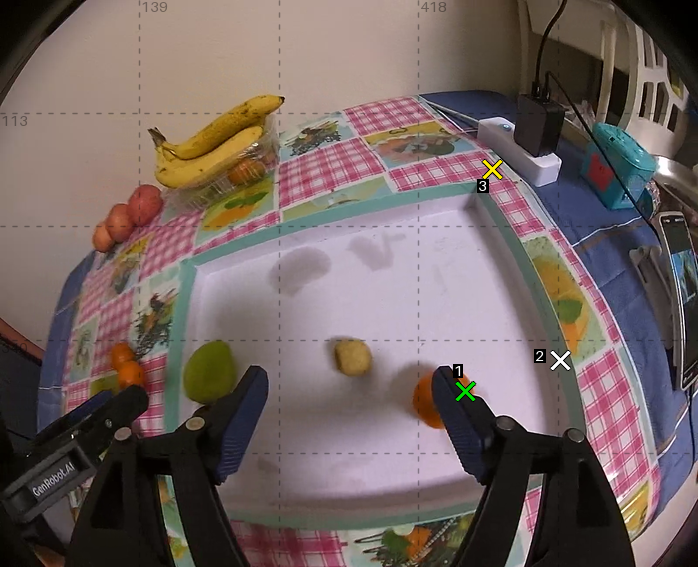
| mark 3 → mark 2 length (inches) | 8.2 |
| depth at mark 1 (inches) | 3.3 |
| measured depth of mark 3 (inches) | 9.1 |
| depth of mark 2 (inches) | 5.0 |
